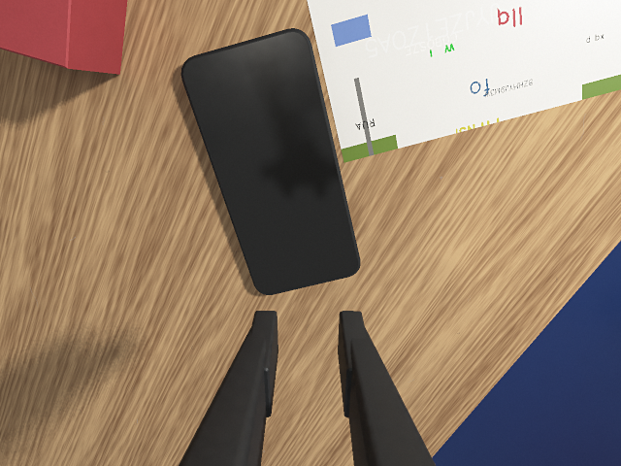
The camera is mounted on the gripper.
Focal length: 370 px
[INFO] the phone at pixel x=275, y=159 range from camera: 8.3 inches
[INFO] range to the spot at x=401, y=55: 7.8 inches
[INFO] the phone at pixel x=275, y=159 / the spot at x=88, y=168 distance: 4.4 inches
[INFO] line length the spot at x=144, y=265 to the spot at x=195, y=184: 2.6 inches
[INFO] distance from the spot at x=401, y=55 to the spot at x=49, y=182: 8.6 inches
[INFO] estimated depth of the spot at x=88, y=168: 8.6 inches
